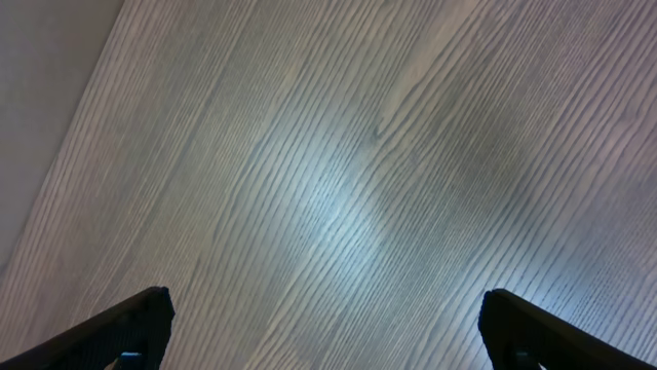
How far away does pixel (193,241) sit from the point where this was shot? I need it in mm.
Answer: 431
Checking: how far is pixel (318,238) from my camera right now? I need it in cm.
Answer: 40.3
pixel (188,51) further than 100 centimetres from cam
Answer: Nope
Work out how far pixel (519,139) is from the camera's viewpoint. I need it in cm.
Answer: 36.3
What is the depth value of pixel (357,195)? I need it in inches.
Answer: 15.5
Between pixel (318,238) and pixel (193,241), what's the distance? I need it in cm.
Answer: 16.6
